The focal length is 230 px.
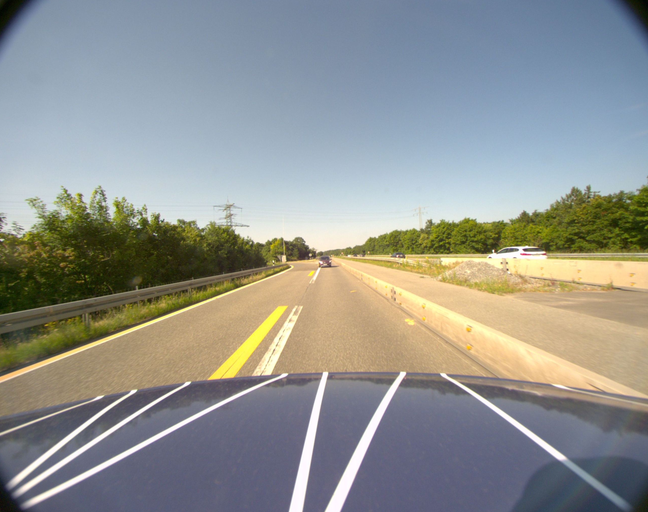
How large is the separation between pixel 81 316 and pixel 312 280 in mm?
11293

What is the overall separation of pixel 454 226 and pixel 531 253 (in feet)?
119

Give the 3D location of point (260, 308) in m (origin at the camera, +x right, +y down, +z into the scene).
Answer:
(-2.11, 1.75, 7.64)

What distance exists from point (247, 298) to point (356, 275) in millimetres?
7585

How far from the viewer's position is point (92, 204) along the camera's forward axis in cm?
1016

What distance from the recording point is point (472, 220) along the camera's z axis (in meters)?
44.7

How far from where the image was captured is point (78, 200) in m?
10.2

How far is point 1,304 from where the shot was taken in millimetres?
6955

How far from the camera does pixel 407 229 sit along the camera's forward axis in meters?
74.3

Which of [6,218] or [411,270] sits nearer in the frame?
[6,218]

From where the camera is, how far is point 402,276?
51.1 ft

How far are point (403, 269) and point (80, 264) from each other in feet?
66.4

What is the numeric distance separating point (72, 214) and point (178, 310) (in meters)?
7.13

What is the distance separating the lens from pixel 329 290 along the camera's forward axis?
35.4 ft

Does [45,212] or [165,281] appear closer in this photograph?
[45,212]

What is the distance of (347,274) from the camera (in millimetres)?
18977

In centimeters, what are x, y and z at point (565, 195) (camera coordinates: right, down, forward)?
(4290, -1074, 4033)

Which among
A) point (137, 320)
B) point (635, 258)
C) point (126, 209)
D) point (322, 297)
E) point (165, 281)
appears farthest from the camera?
point (635, 258)

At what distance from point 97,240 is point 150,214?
15.0ft

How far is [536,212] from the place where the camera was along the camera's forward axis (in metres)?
52.3

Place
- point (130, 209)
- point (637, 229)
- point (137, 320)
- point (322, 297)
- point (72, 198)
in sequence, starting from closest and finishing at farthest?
point (137, 320) → point (322, 297) → point (72, 198) → point (130, 209) → point (637, 229)

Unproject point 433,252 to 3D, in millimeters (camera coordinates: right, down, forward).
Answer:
(27392, -862, 56750)

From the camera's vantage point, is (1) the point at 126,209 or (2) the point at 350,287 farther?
(1) the point at 126,209
